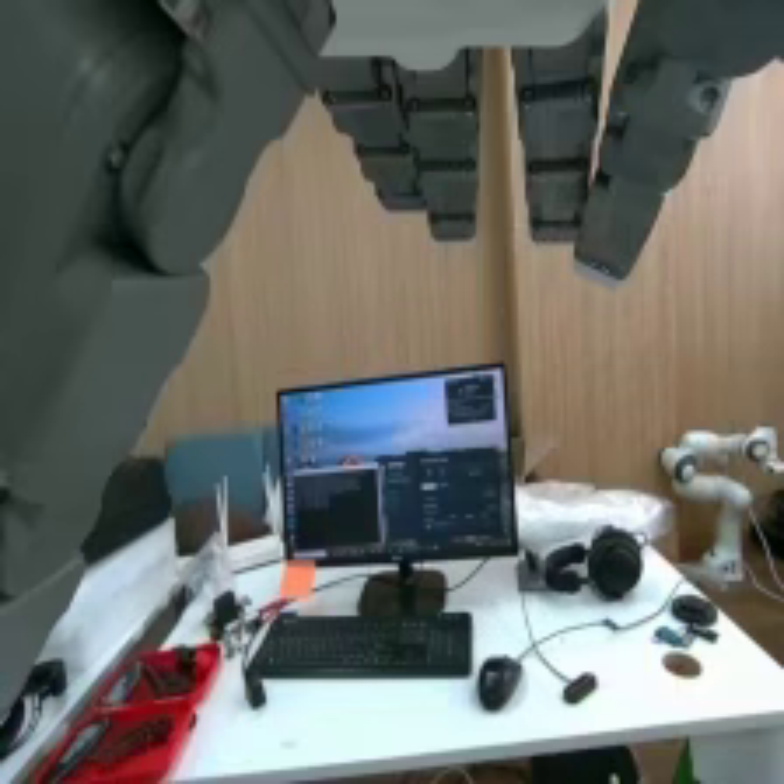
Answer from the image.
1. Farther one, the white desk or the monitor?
The monitor, it's more distant.
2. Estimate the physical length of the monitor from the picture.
I'd put the monitor at 52.8 cm.
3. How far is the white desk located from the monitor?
About 40.6 cm, straight-line.
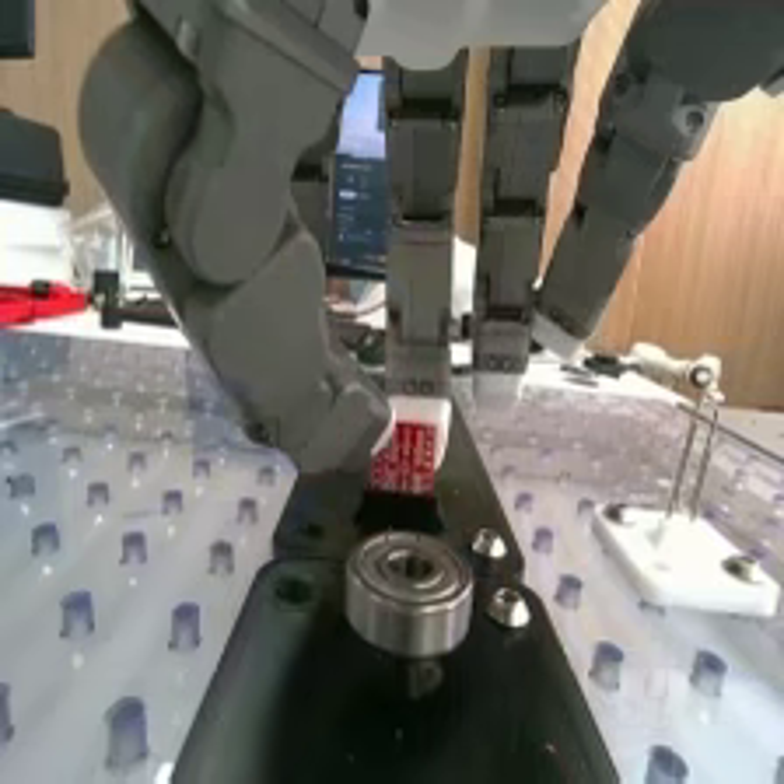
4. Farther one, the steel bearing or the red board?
The red board, it's more distant.
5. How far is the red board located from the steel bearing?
About 6.6 cm, straight-line.
